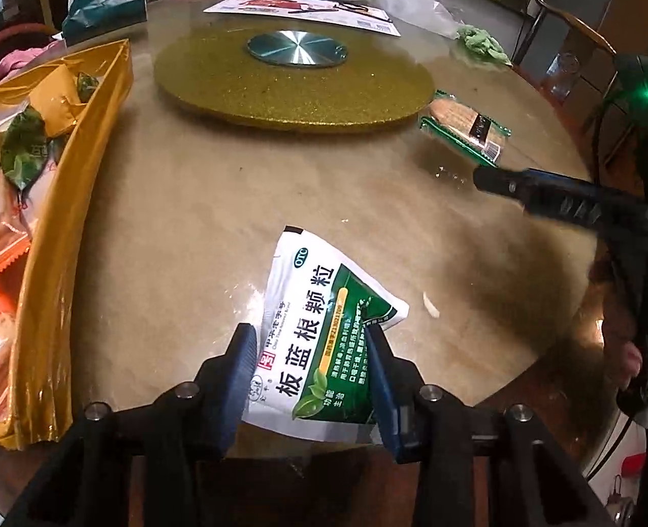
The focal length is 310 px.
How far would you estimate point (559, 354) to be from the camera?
0.580 ft

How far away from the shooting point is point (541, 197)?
133 millimetres

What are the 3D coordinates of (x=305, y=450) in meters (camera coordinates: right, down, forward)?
(-0.008, 0.090, 0.132)

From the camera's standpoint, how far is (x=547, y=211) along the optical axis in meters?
0.131

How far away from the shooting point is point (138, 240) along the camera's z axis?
17.3 cm

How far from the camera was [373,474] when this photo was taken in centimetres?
12.9

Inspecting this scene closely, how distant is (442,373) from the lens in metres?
0.162

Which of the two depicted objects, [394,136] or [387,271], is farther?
[394,136]

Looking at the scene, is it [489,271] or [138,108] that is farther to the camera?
[138,108]

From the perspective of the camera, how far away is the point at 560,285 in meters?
0.210

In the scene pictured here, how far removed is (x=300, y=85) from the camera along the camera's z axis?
254 millimetres

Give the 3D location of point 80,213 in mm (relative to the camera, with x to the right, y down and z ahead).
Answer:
(-127, -26, 126)

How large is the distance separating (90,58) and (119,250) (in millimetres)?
204

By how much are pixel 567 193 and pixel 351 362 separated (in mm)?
131

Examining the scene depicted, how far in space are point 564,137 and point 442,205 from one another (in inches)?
15.16

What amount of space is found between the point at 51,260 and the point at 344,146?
0.223 m

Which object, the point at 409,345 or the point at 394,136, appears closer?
the point at 409,345

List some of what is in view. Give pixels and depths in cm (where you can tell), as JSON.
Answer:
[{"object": "teal tissue pack", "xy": [107, 5]}, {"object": "printed sheet", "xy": [368, 23], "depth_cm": 39.7}, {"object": "gold glittery turntable", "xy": [290, 82], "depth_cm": 25.5}, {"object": "green cloth", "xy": [484, 44], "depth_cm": 44.4}, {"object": "shiny metal disc", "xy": [296, 49], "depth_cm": 28.9}]
